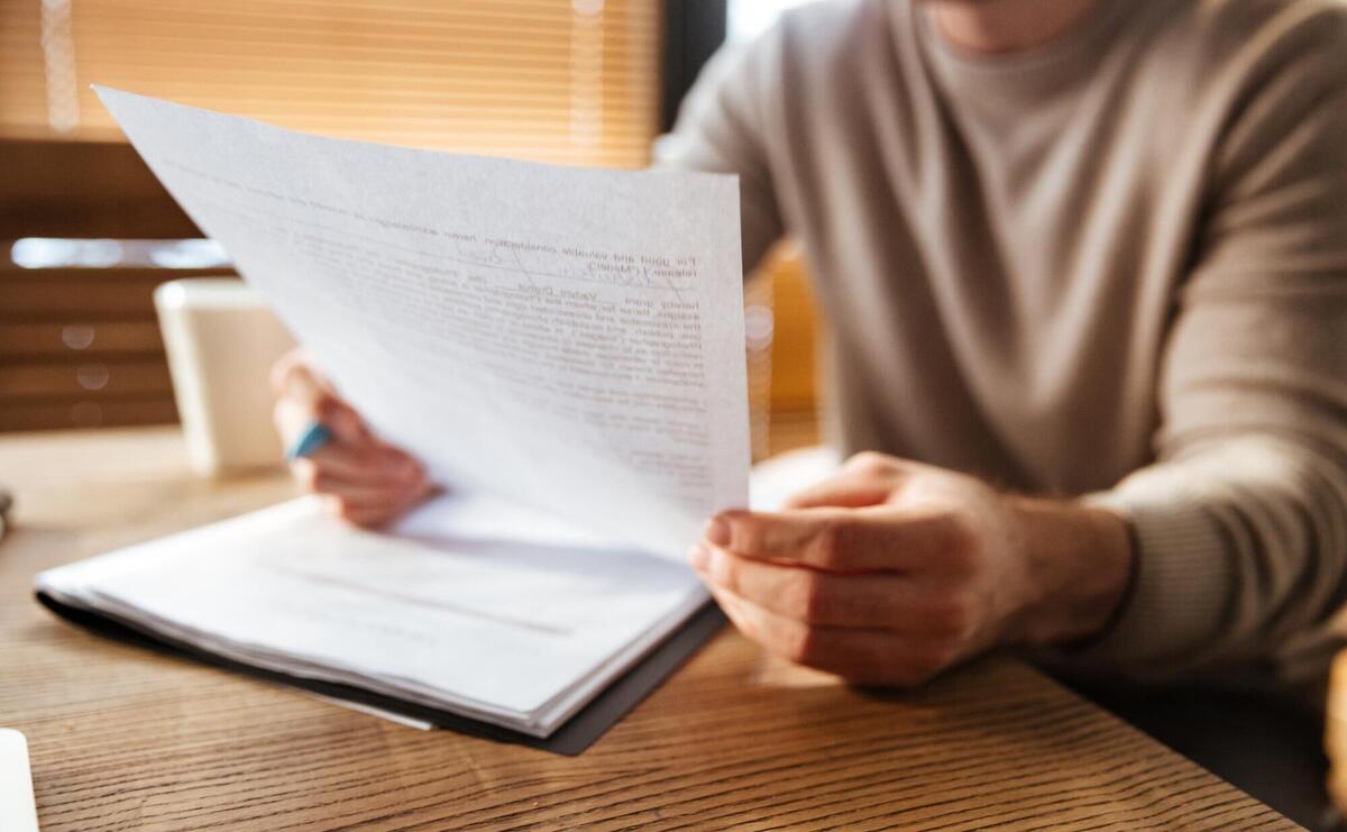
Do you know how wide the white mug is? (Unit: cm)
It measures about 7.2 centimetres.

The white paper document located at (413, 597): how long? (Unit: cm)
About 26.8 centimetres.

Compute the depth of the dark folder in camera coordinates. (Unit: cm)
Looks like 42.4 centimetres.

